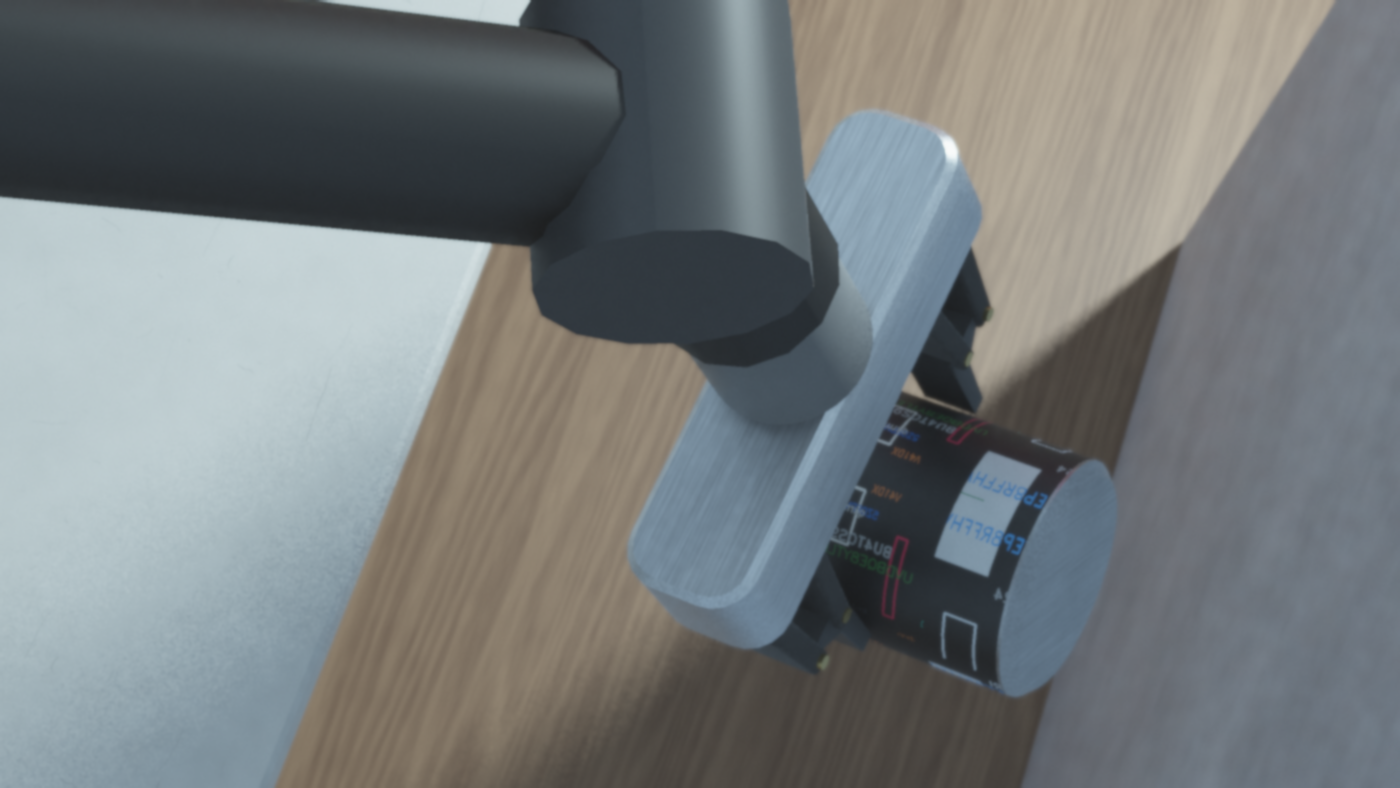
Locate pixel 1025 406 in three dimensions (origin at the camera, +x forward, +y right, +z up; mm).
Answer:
(1831, 189, -7)

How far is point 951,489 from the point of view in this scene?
90.7cm

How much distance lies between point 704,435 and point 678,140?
0.490ft

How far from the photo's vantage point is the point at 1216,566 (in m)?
1.377

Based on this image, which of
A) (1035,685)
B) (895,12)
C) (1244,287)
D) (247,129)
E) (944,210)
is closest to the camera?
(247,129)

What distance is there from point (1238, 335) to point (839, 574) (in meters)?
0.669

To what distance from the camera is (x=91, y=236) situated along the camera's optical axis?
1.083 meters

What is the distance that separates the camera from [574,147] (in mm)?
694

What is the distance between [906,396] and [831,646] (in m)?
0.829

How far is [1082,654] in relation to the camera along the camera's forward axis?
1.689 meters

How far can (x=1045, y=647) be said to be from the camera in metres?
0.925

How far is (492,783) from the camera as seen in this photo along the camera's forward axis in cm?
170.4

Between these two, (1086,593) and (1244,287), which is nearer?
(1086,593)

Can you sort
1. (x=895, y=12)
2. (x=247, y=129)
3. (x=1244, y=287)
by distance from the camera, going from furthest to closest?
(x=895, y=12), (x=1244, y=287), (x=247, y=129)

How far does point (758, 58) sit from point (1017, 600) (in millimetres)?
240

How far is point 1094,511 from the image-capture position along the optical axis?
0.925 m

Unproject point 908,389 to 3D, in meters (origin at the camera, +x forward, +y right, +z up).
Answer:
(1.825, 0.121, 0.003)

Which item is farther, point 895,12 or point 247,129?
point 895,12

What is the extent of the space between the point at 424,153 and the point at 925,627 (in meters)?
0.289

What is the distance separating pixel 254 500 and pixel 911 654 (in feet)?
0.816

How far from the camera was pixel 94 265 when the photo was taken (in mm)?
1079

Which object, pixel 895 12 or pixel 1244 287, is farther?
pixel 895 12

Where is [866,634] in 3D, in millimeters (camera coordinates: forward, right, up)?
(925, 49, -71)
